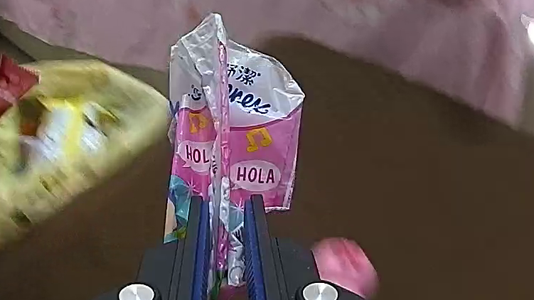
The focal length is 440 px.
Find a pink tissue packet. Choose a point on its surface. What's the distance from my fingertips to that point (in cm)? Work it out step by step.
Where the fingertips would meet: at (228, 221), depth ≈ 12.9 cm
Pink tissue packet: at (237, 106), depth ≈ 14.7 cm
Ahead = object depth - fingertip depth = 14.7 - 12.9 = 1.8 cm
Right of the fingertips ≈ 0.3 cm
Down from the fingertips ≈ -3.5 cm
Straight-line distance = √(ahead² + right² + down²) = √(1.8² + 0.3² + (-3.5)²) = 3.9 cm
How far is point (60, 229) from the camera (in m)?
0.28
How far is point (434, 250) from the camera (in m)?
0.28
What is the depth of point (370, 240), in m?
0.29
